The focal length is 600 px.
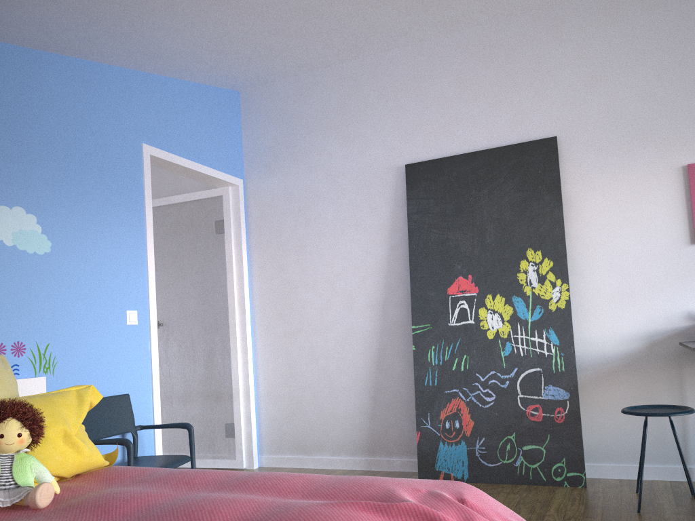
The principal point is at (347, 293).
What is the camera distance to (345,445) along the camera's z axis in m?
4.12

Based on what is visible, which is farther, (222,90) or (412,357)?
(222,90)

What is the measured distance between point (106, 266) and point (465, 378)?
7.06ft

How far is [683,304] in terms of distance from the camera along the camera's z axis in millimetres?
3303

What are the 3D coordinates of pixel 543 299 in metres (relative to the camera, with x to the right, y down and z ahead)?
(1.14, 0.03, 3.49)

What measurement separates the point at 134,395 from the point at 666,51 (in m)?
3.56

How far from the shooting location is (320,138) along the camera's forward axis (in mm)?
4292

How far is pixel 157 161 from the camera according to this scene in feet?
12.3

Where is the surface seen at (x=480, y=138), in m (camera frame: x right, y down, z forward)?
(0.84, -0.99, 3.81)

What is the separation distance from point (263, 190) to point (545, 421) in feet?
8.33

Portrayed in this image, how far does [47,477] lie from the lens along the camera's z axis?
185 centimetres

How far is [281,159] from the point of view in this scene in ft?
14.5

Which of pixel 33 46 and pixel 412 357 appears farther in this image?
pixel 412 357

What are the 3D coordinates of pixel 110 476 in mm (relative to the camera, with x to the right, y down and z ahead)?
(-827, 639, 2096)

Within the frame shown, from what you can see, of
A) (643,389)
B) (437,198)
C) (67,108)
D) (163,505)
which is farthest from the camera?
(437,198)

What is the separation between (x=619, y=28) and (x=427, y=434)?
265cm

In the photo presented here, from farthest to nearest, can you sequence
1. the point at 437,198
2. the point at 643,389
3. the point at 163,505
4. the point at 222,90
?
the point at 222,90
the point at 437,198
the point at 643,389
the point at 163,505

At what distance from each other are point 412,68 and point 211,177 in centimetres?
156

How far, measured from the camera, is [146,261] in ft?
11.6

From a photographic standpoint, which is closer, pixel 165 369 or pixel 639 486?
pixel 639 486

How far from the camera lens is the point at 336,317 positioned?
4.18 metres

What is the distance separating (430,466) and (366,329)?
99 cm

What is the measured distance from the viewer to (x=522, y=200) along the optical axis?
11.9 feet
